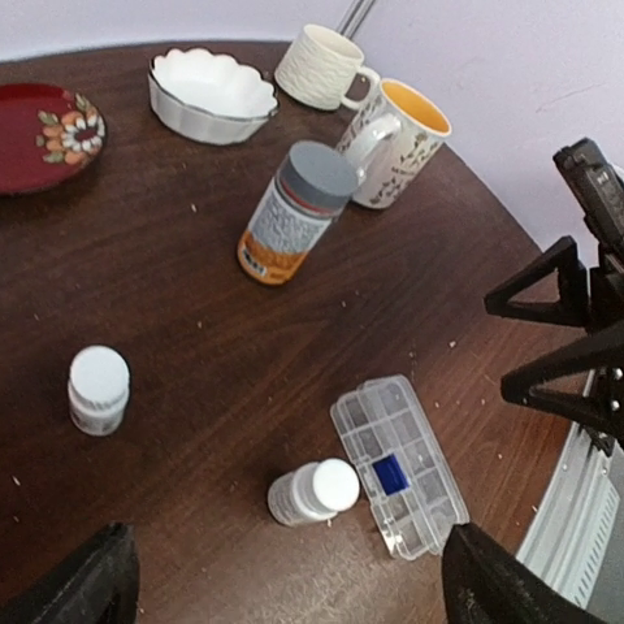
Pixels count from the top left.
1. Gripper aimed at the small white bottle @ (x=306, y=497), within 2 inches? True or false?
false
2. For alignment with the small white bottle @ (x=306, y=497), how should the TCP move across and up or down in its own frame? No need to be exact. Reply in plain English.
The in-plane displacement from the gripper axis to the small white bottle @ (x=306, y=497) amounts to 1 centimetre to the right and 9 centimetres down.
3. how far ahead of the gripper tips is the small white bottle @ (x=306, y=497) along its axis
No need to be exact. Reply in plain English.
Along the gripper's pointing direction, the small white bottle @ (x=306, y=497) lies ahead of the fingertips by 10 centimetres.
